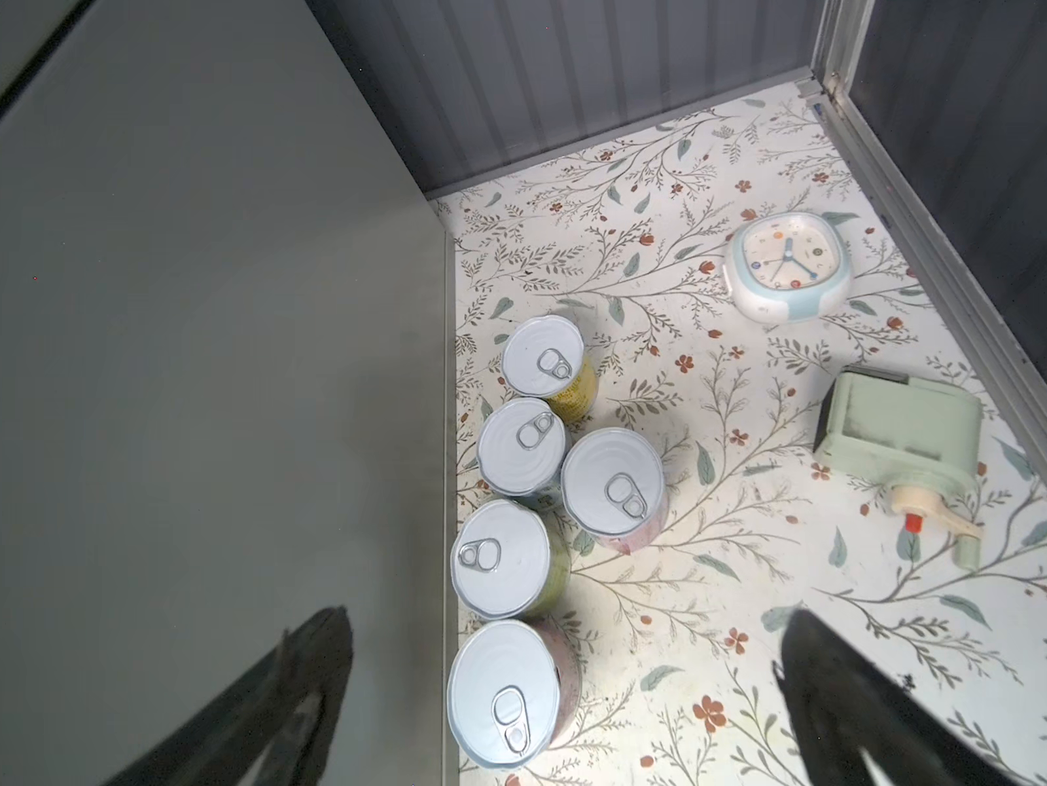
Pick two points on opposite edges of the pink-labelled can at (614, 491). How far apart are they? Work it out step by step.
True size ≈ 7.2 cm
Endpoints: (564, 500), (664, 483)
Size in the image = √((664 − 564)² + (500 − 483)²) = 101 px
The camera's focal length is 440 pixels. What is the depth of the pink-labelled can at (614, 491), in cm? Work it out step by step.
Distance = focal length × true size / size in the image = 440 × 7.2 / 101 = 31.4 cm
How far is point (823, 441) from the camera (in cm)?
31.1
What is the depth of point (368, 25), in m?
0.48
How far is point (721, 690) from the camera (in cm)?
29.8
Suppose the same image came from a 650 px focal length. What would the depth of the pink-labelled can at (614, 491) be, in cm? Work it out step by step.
Distance = focal length × true size / size in the image = 650 × 7.2 / 101 = 46.3 cm
